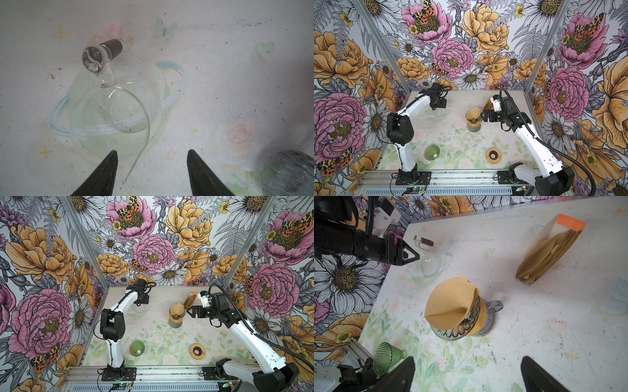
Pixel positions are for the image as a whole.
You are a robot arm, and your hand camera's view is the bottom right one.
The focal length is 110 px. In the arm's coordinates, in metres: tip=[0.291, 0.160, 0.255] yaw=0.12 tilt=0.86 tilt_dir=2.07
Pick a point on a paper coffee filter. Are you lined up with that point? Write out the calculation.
Paper coffee filter: at (449, 305)
Where the gripper would land, going straight down: (502, 344)
Gap right in the image ≈ -0.087 m
Gap up in the image ≈ 0.084 m
Image right, in the arm's axes = (cos(yaw), sin(yaw)) = (cos(0.12), sin(0.12)) = (0.993, 0.120)
Image up, in the arm's axes = (-sin(yaw), cos(yaw)) = (-0.120, 0.993)
Move = gap right × image right + gap up × image up = -0.087 × (0.993, 0.120) + 0.084 × (-0.120, 0.993) = (-0.096, 0.073) m
New position = tip + move = (0.291, 0.160) + (-0.096, 0.073) = (0.195, 0.233) m
Distance to move = √((-0.096)² + 0.073²) = 0.121 m
Lined up (within 0.02 m)? 0.121 ≥ 0.02, so no
